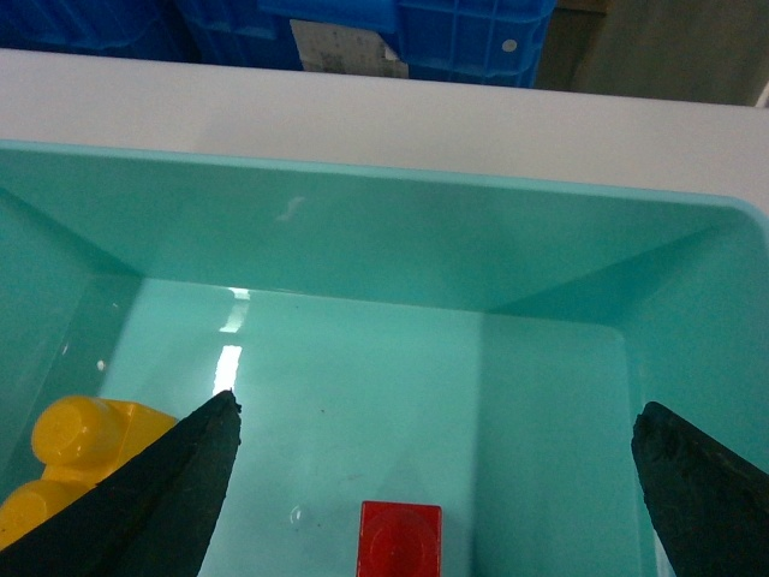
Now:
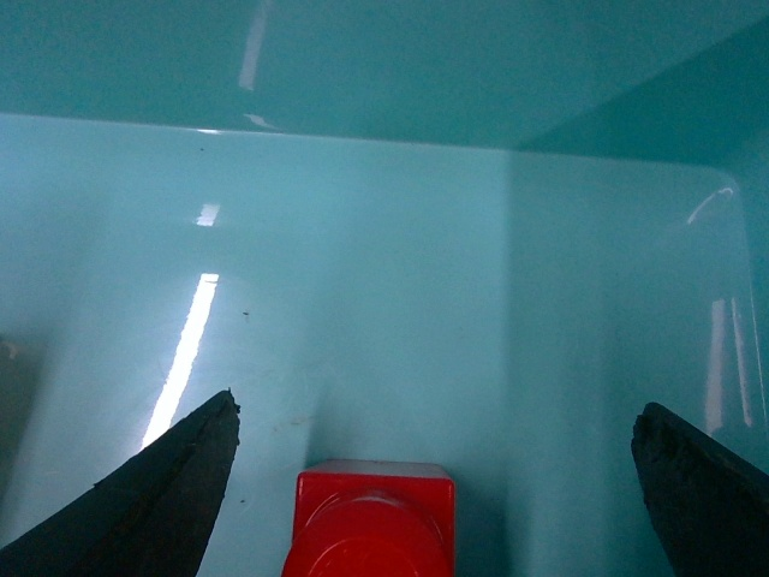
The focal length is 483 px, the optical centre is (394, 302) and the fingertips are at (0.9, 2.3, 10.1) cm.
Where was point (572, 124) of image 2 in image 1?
[523, 300]
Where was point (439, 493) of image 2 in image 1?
[433, 513]
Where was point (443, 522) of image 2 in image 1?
[436, 527]
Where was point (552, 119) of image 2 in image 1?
[509, 296]
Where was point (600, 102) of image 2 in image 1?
[539, 289]
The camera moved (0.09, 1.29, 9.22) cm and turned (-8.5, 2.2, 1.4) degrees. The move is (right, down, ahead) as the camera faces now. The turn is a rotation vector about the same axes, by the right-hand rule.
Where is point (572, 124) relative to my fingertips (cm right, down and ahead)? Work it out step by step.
Same point in image 1: (523, 300)
Lens distortion: small
Without the rotation = (523, 300) rotated by (8.5, -2.2, -1.4) degrees = (504, 225)
Parallax in y = 225 - 124 = 101 px
Pixels from centre = 225 - 302 = -77 px
Depth = (focal length · move down - pixels from centre · move ahead) / parallax = (483 · 1.29 - (-77) · 9.22) / 101 = (623.07 - (-709.94)) / 101 = 1333.01 / 101 = 13.2 cm
Right of the camera = (x - centre x) · depth / focal length = (572 - 394) · 13.2 / 483 = 4.9 cm
Down from the camera = (y - centre y) · depth / focal length = (124 - 302) · 13.2 / 483 = -4.9 cm
Offset = (right, down, depth) - fingertips = (4.9, -4.9, 13.2) - (0.9, 2.3, 10.1) = (4.0, -7.2, 3.1) cm
Between the fingers? no
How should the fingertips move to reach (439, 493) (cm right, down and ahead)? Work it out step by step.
Same point in image 1: (433, 513)
Lens distortion: small
Without the rotation = (433, 513) rotated by (8.5, -2.2, -1.4) degrees = (417, 431)
Parallax in y = 431 - 493 = -62 px
Pixels from centre = 431 - 302 = 129 px
Depth = (focal length · move down - pixels from centre · move ahead) / parallax = (483 · 1.29 - 129 · 9.22) / (-62) = (623.07 - 1189.38) / (-62) = -566.31 / (-62) = 9.1 cm
Right of the camera = (x - centre x) · depth / focal length = (439 - 394) · 9.1 / 483 = 0.8 cm
Down from the camera = (y - centre y) · depth / focal length = (493 - 302) · 9.1 / 483 = 3.6 cm
Offset = (right, down, depth) - fingertips = (0.8, 3.6, 9.1) - (0.9, 2.3, 10.1) = (-0.1, 1.3, -1.0) cm
Between the fingers? yes
